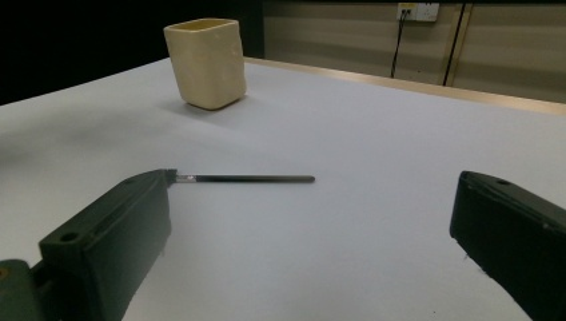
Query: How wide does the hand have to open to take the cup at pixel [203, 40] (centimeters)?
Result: About 9.8 cm.
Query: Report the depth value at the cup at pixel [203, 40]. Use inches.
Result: About 14.2 in.
